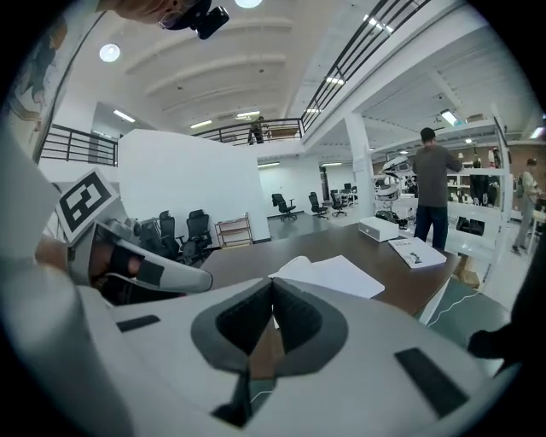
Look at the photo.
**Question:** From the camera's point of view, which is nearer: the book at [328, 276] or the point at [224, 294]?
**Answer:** the point at [224, 294]

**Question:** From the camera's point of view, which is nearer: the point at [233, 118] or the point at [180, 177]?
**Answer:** the point at [180, 177]

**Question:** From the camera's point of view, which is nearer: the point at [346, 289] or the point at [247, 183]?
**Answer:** the point at [346, 289]

